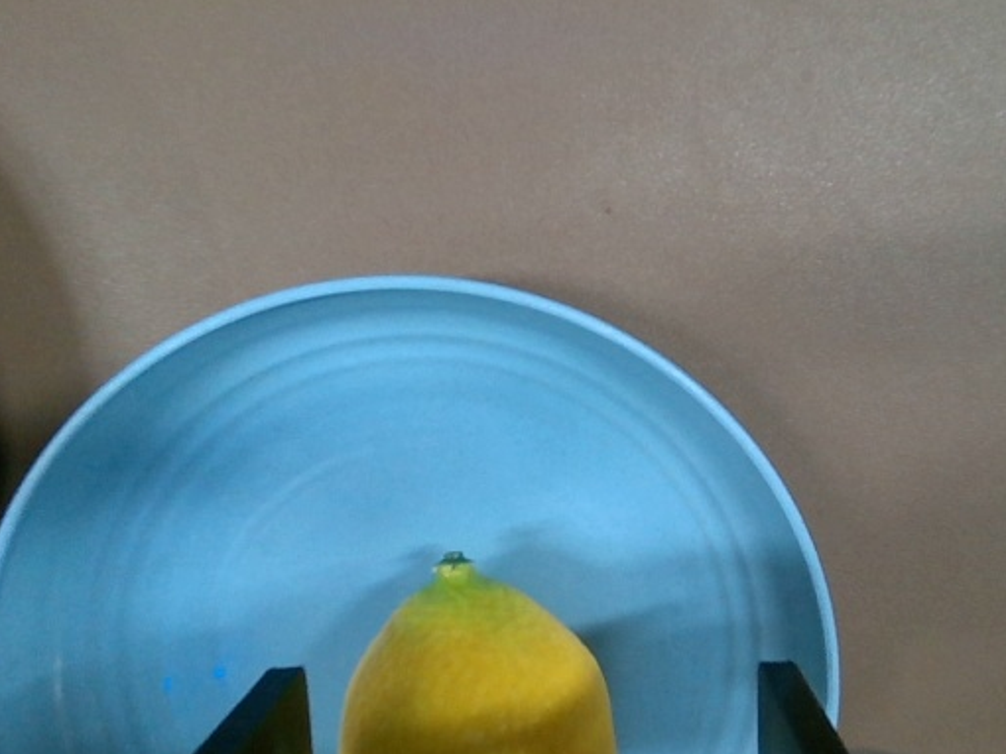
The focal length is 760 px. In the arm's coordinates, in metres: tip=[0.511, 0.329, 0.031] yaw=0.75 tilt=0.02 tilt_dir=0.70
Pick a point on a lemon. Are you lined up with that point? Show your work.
Lemon: pixel (479, 729)
Where the gripper would land: (535, 674)
Error right in the image ≈ -0.011 m
Error up in the image ≈ -0.001 m
Image right, in the arm's axes = (cos(yaw), sin(yaw)) = (cos(0.75), sin(0.75)) = (0.732, 0.682)
Image up, in the arm's axes = (-sin(yaw), cos(yaw)) = (-0.682, 0.732)
Move = error right × image right + error up × image up = -0.011 × (0.732, 0.682) + (-0.001) × (-0.682, 0.732) = (-0.007, -0.008) m
Goal = tip + move = (0.511, 0.329) + (-0.007, -0.008) = (0.504, 0.321) m
Distance to move = √((-0.007)² + (-0.008)²) = 0.011 m
Lined up (within 0.02 m)? 0.011 < 0.02, so yes
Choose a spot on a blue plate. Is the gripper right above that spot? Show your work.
Blue plate: pixel (603, 451)
Where the gripper would land: (535, 674)
Error right in the image ≈ 0.016 m
Error up in the image ≈ 0.044 m
Image right, in the arm's axes = (cos(yaw), sin(yaw)) = (cos(0.75), sin(0.75)) = (0.732, 0.682)
Image up, in the arm's axes = (-sin(yaw), cos(yaw)) = (-0.682, 0.732)
Move = error right × image right + error up × image up = 0.016 × (0.732, 0.682) + 0.044 × (-0.682, 0.732) = (-0.018, 0.043) m
Goal = tip + move = (0.511, 0.329) + (-0.018, 0.043) = (0.493, 0.372) m
Distance to move = √((-0.018)² + 0.043²) = 0.047 m
Lined up (within 0.02 m)? 0.047 ≥ 0.02, so no
